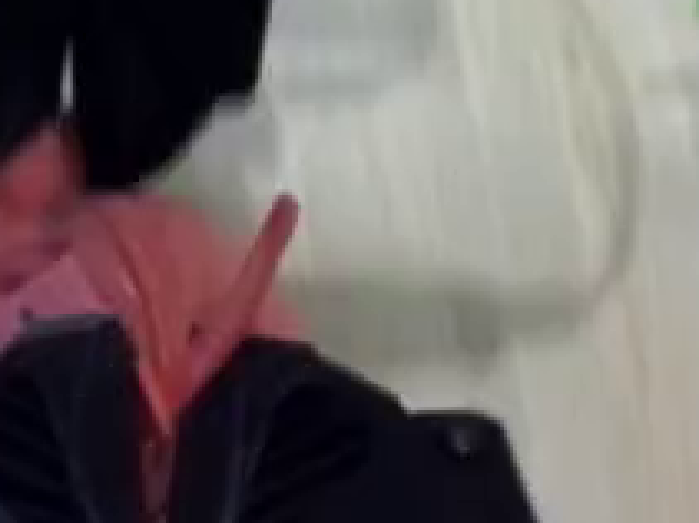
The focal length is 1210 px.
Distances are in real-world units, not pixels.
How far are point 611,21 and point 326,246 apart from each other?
13.5cm

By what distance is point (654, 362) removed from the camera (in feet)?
1.349

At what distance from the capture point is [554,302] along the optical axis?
1.344ft

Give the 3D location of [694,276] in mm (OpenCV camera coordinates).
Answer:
(111, 5, 424)

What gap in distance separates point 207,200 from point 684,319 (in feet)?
0.526

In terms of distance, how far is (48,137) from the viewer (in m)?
0.257

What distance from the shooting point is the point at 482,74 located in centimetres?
42.8

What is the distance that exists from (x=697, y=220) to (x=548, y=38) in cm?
8.0

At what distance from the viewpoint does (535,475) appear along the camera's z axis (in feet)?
1.281

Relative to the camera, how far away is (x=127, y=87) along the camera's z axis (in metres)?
0.248

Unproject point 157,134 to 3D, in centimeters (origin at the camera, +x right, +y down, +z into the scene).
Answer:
(-4.2, -2.8, 26.1)

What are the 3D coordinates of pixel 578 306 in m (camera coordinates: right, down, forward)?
(0.072, 0.015, 0.411)

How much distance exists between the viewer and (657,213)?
0.427m

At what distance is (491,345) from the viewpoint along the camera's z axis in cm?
40.0

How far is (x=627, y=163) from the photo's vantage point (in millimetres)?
431
